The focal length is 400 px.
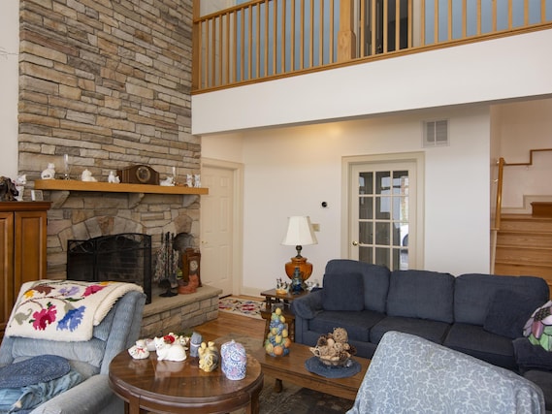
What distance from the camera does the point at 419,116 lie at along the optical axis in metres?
4.81

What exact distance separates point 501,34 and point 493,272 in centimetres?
297

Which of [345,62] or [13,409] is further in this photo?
[345,62]

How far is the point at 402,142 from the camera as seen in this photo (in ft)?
16.2

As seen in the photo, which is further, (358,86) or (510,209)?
(510,209)

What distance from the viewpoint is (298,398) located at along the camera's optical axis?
114 inches

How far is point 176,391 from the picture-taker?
1775 millimetres

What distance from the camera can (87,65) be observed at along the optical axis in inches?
155

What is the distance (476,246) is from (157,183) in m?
3.67

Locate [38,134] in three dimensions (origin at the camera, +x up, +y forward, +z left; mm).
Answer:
(643, 3532, 2100)

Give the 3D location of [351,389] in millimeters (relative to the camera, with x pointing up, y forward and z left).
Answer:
(-1018, 2215, -423)

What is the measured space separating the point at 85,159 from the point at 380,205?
11.5ft

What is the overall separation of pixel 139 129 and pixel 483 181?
3.89 meters

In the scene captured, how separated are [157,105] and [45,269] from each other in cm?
232

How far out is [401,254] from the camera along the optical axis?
502 centimetres

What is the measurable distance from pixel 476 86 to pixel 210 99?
2964mm

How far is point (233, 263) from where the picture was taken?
615 centimetres

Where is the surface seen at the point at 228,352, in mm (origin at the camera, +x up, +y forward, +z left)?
(-709, 1940, 231)

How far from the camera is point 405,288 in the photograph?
351 centimetres

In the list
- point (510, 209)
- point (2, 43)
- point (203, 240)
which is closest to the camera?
point (2, 43)

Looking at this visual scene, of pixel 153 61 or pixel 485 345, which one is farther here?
pixel 153 61

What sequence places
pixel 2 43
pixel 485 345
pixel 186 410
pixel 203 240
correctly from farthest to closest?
pixel 203 240 > pixel 2 43 > pixel 485 345 > pixel 186 410

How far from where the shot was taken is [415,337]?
156 cm
